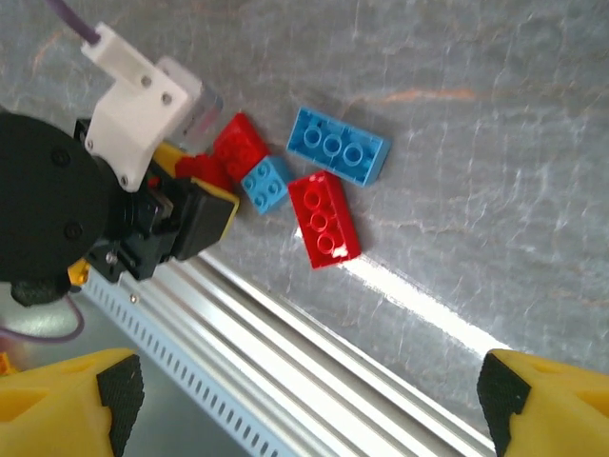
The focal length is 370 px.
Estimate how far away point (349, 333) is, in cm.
28.3
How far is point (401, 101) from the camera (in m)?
0.24
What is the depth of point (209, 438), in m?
0.38
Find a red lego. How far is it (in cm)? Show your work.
Pixel: (318, 195)
Edges: (311, 176), (337, 262)
Span in the image = sqrt((337 - 311)**2 + (262 - 176)**2) = 90 px
Actual span ~ 6.3 cm
Depth = focal length * actual span / span in the image = 370 * 6.3 / 90 = 25.9 cm
